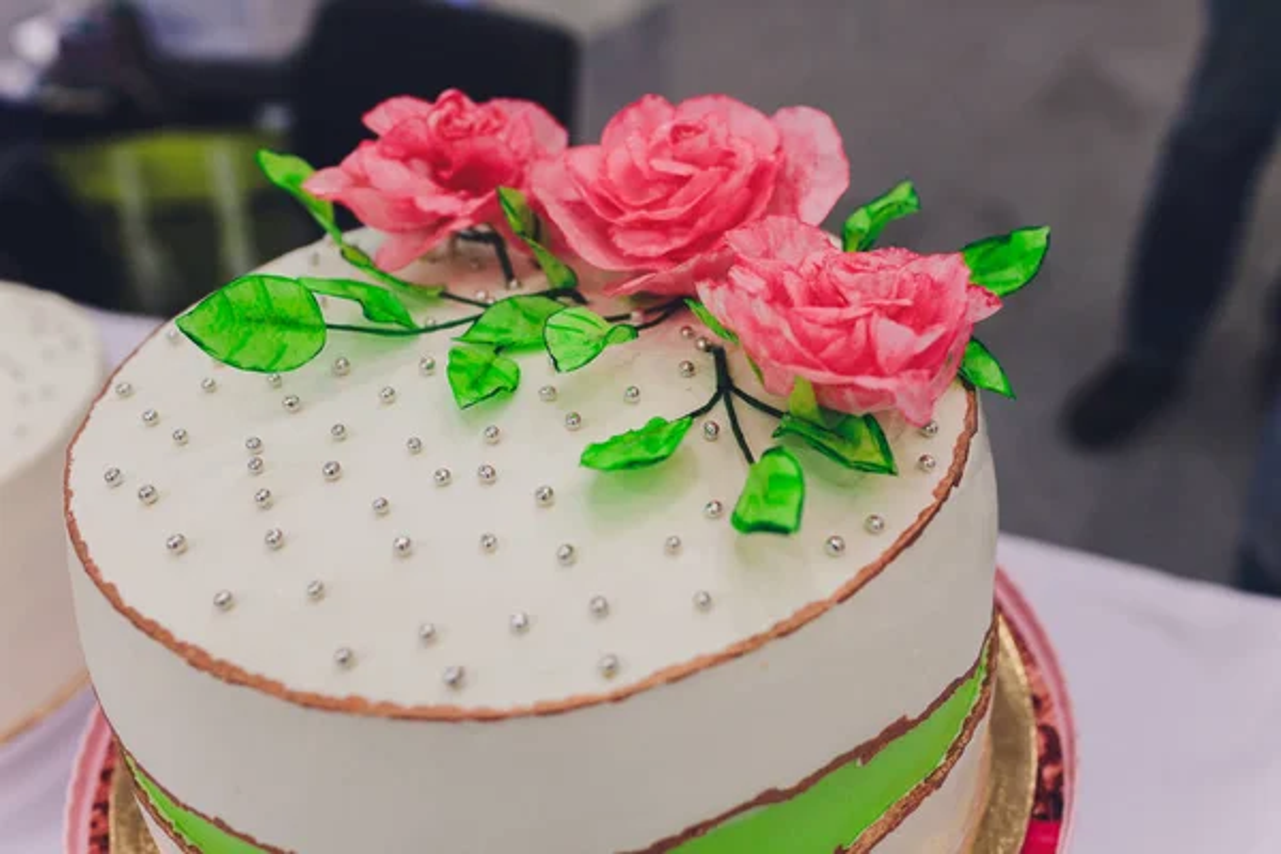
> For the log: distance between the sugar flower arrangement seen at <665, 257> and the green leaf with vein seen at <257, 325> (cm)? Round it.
Measured in 3D, the distance from the sugar flower arrangement seen at <665, 257> to the green leaf with vein seen at <257, 325> is 10 centimetres.
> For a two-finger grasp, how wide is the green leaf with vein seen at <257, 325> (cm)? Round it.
The breadth of the green leaf with vein seen at <257, 325> is about 2 centimetres.
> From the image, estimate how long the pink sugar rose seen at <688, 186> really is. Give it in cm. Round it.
Measured along its longest side, the pink sugar rose seen at <688, 186> is about 8 centimetres.
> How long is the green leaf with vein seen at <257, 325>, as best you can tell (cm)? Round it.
Tip to tip, the green leaf with vein seen at <257, 325> measures about 4 centimetres.
